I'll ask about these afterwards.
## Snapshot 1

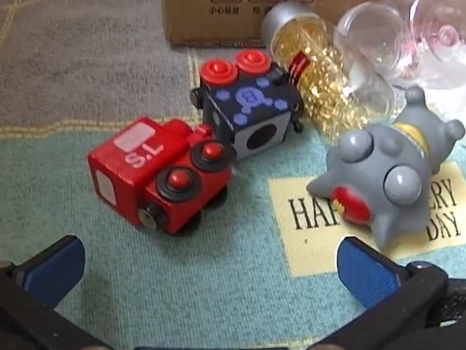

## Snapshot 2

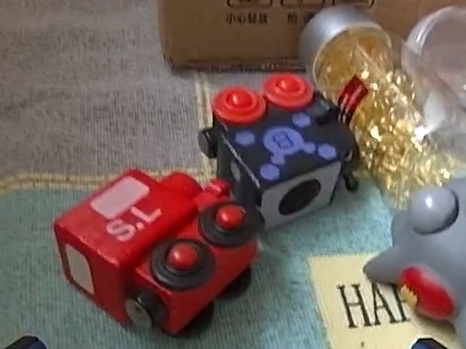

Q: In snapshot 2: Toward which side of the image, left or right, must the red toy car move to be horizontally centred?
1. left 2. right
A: 2. right
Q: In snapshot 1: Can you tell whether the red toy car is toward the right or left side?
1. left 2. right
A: 1. left
